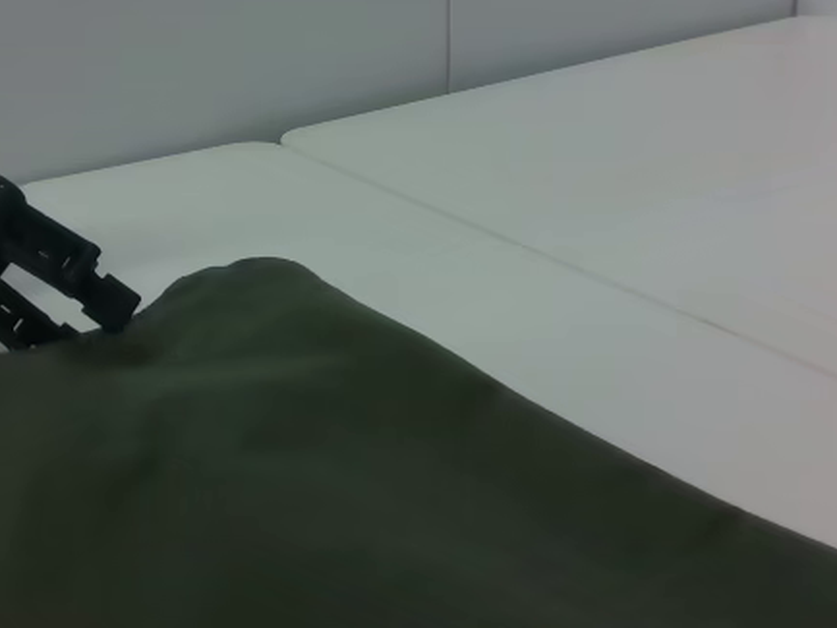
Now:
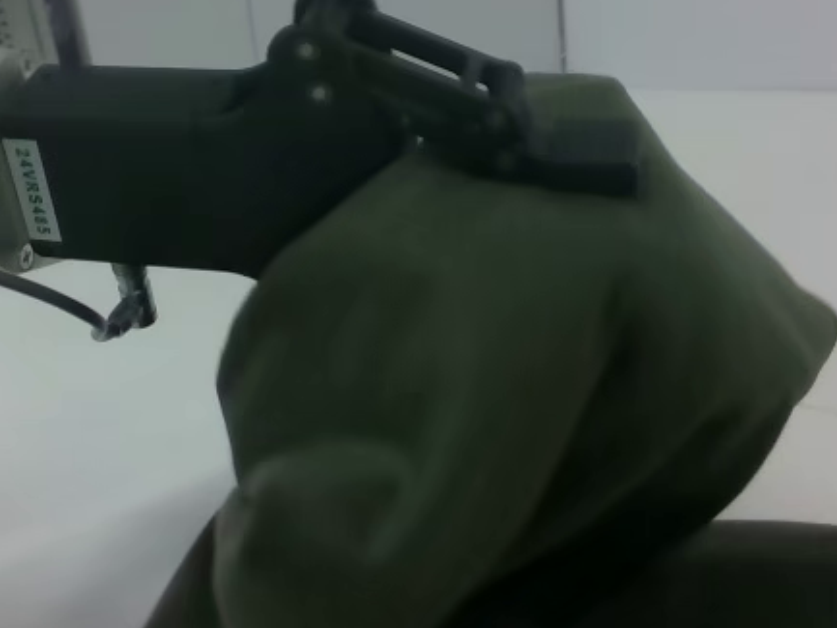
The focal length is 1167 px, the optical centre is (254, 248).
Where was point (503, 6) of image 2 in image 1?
out of view
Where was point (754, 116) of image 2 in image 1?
out of view
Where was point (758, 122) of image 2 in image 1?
out of view
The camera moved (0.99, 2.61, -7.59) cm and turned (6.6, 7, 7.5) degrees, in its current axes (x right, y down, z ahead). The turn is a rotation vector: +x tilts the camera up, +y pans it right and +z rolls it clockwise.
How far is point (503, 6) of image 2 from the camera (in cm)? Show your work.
Same point in image 1: out of view, so can't triangulate
Depth by eye ≈ 120.1 cm
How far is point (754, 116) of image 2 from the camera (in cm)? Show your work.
Same point in image 1: out of view, so can't triangulate
Depth by eye ≈ 100.5 cm
